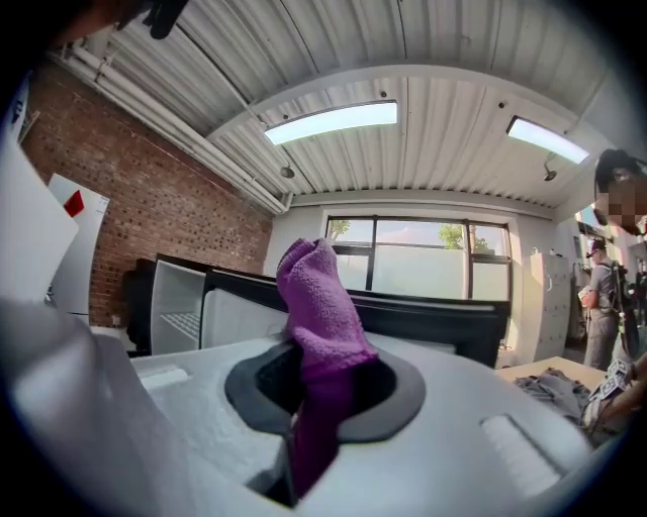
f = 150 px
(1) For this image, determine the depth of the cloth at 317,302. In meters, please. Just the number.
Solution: 0.07
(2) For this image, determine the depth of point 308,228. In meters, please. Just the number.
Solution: 2.81
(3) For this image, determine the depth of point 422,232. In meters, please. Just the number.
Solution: 2.37
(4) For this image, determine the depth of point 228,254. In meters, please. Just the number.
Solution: 2.17
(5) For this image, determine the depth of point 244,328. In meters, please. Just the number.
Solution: 0.18
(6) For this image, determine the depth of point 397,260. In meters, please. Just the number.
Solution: 2.43
